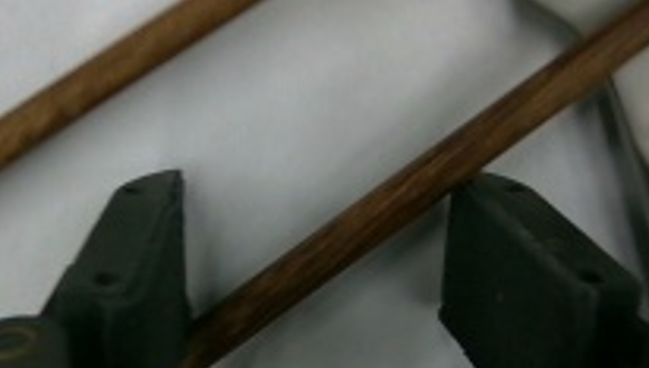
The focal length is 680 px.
Measured from the camera, the metal knife located at (619, 4) is 4.0in away.
The straight-line distance between the metal knife located at (619, 4) and the darker chopstick located at (546, 99) is 0.6in.
The camera is separated from the lighter chopstick located at (105, 73) by 3.9in.
Measured from the camera, the point at (114, 29) is 4.0in away.
Looking at the point at (518, 228) and the darker chopstick located at (546, 99), what sits nearer the lens is the point at (518, 228).
The depth of the point at (637, 287) is 2.8in.
